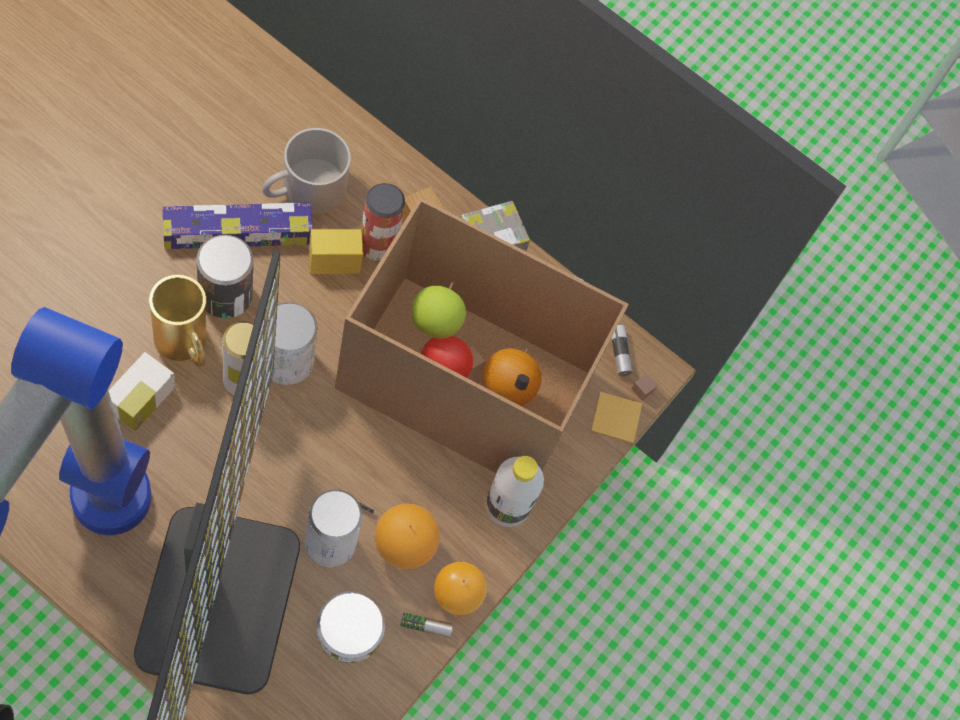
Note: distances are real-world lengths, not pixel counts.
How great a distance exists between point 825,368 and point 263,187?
1.35m

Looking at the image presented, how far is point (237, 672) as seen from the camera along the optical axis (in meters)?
2.00

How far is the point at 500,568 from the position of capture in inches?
83.05

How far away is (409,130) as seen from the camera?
2.73 metres

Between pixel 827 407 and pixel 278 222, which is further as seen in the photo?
pixel 827 407

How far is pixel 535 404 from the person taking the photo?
2.21 meters

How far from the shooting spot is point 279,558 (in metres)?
2.06

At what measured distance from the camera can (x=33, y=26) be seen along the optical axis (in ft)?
7.70

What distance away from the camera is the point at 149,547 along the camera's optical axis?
80.92 inches

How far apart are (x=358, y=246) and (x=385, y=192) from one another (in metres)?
0.09

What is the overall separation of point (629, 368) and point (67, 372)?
0.89 metres

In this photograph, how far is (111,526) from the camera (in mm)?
2026

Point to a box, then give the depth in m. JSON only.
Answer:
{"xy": [141, 390], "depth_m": 2.089}

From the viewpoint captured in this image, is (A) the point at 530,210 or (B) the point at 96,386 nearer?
(B) the point at 96,386

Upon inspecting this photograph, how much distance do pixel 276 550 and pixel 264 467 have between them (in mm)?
118

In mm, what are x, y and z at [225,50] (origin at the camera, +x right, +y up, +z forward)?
(-375, 456, 2376)

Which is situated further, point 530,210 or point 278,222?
point 530,210

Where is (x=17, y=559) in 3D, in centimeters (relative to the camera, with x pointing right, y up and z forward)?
(-58.1, -25.0, 202.6)
